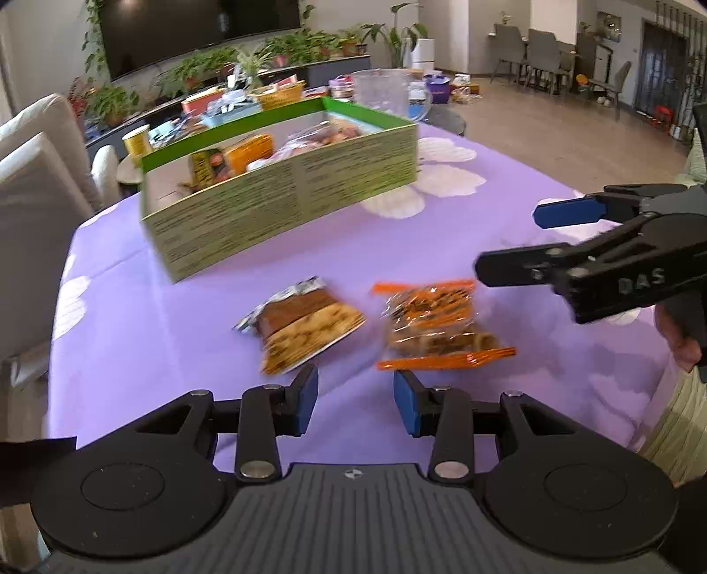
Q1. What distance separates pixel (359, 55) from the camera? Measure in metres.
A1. Around 2.40 m

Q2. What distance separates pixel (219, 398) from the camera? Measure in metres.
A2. Around 0.18 m

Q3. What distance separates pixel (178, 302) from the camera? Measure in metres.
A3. Around 0.24 m

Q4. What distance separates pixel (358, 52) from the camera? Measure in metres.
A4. Around 2.39 m

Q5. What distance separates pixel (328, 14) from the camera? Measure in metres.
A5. Around 2.11 m

